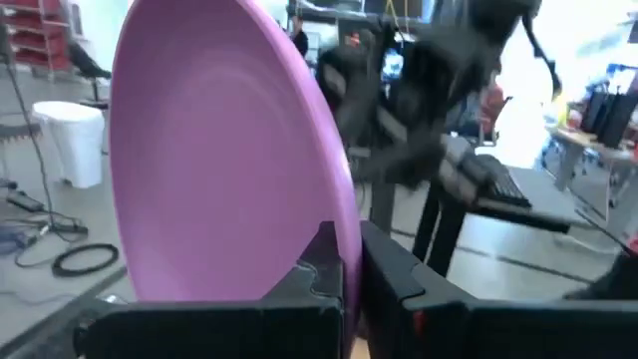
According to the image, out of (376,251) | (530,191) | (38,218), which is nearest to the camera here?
(376,251)

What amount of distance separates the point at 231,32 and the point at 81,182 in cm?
317.5

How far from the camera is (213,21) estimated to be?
0.131 metres

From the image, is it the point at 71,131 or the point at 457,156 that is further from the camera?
the point at 71,131

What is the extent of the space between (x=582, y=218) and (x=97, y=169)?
3.186 meters

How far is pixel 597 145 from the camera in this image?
2648 mm

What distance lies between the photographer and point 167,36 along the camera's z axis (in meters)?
0.150

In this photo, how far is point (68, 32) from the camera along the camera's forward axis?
483.6cm

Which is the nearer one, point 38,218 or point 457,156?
point 457,156

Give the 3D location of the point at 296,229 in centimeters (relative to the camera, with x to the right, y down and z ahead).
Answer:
(-1.0, 2.0, 13.5)

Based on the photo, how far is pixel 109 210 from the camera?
2374 millimetres

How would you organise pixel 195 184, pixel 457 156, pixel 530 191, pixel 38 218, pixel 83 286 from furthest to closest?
pixel 38 218, pixel 83 286, pixel 530 191, pixel 457 156, pixel 195 184

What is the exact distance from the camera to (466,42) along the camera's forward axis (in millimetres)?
258

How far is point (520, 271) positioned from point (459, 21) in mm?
2488

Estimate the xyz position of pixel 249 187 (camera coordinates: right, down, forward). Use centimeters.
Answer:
(-3.4, 0.3, 15.1)

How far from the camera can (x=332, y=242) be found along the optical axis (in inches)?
3.39

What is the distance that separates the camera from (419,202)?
122.77 inches

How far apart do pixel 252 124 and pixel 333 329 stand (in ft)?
0.382

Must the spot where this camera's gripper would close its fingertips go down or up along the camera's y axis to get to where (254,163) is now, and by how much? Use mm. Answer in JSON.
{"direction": "up", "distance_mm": 28}

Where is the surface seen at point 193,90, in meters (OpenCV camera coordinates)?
(-0.064, -0.046, 0.160)

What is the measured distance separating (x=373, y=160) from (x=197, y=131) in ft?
0.451

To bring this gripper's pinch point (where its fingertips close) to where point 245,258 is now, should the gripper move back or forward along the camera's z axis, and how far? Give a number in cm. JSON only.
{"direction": "forward", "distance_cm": 5.0}

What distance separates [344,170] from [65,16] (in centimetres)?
654.3

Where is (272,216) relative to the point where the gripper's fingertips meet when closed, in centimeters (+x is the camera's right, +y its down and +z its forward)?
(-3.2, -0.4, 3.5)

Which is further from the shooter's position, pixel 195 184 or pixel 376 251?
pixel 195 184

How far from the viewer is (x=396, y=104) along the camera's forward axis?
28.0 centimetres

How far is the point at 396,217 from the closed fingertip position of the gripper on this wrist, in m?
2.745
